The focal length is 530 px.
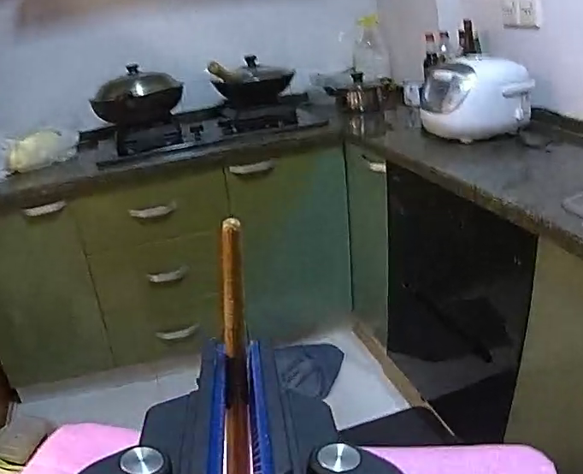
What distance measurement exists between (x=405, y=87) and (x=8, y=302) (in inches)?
62.89

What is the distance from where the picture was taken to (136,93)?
1.554m

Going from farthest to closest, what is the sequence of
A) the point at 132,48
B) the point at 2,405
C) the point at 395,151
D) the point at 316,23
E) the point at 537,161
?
the point at 316,23, the point at 132,48, the point at 2,405, the point at 395,151, the point at 537,161

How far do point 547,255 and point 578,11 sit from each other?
2.731 ft

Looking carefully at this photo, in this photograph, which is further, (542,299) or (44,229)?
(44,229)

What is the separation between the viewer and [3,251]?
1.442 metres

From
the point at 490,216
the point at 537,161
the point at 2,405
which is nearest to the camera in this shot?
the point at 490,216

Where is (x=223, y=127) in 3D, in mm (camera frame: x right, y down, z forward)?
(-223, -363, 1720)

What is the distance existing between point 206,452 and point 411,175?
1288mm

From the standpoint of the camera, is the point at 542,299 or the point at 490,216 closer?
the point at 542,299

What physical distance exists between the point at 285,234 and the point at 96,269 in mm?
619

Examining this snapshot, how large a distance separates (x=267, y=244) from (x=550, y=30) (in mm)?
1137

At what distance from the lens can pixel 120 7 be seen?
1.797 m

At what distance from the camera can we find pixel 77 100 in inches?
72.87

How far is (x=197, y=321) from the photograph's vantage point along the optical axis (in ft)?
5.748

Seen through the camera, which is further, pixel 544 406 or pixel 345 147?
pixel 345 147

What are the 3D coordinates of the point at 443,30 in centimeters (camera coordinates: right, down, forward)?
(56.4, -73.8, 175.4)

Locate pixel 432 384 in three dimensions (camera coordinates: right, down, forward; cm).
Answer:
(41.0, 42.0, 144.0)

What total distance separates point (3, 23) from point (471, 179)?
1719 mm

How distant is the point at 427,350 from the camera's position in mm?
1426

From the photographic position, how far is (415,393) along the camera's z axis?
155.2 centimetres

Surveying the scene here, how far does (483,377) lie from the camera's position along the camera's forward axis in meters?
1.167

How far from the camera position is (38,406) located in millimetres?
1639
